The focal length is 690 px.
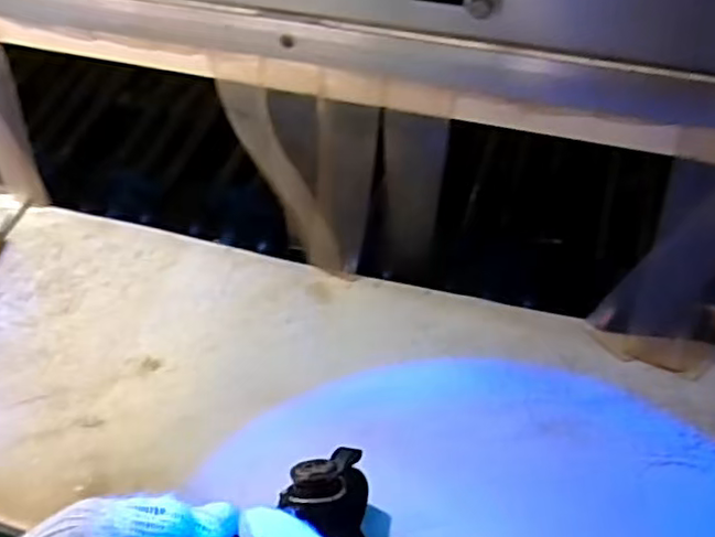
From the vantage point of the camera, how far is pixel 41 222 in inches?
28.15

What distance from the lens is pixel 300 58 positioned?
48.7cm

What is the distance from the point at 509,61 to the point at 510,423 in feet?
0.89

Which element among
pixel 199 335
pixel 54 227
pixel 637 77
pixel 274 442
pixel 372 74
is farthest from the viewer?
pixel 54 227

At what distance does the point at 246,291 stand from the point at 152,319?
8.7 centimetres

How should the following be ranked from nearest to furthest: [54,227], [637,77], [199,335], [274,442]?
[637,77] → [274,442] → [199,335] → [54,227]

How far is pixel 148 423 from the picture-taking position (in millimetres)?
563

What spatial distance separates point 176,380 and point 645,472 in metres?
0.39

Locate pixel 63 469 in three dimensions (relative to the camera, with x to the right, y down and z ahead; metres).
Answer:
(-0.235, 0.161, 0.545)

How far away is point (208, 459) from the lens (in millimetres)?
536

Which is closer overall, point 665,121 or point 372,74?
point 665,121

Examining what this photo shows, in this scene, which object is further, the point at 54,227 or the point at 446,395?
the point at 54,227

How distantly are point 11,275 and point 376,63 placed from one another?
0.42 m

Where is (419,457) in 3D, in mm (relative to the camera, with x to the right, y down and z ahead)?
(47, 144, 516)

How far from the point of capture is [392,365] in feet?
1.86

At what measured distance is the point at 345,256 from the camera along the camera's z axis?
2.076 feet

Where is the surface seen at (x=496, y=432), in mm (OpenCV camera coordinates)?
(110, 130, 535)

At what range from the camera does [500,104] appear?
46.9cm

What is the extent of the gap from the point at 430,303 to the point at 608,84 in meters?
0.25

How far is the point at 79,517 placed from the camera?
29.6cm

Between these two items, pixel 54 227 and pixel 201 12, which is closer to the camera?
pixel 201 12

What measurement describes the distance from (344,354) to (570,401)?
193 mm

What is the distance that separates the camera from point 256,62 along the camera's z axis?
0.50m
